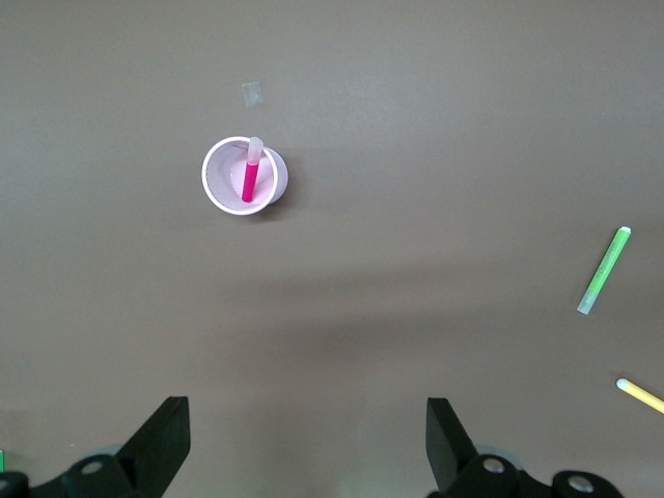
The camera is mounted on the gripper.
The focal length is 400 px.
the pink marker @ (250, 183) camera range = 513 mm
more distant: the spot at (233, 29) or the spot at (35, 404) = the spot at (35, 404)
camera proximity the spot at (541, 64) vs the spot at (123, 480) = the spot at (123, 480)
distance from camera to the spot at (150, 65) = 539 mm
